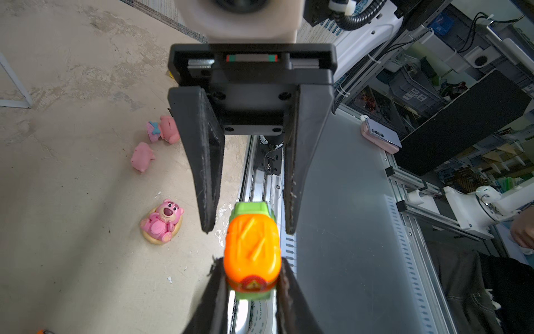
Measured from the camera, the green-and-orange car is 8.0 cm away.
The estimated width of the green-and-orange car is 2.4 cm.
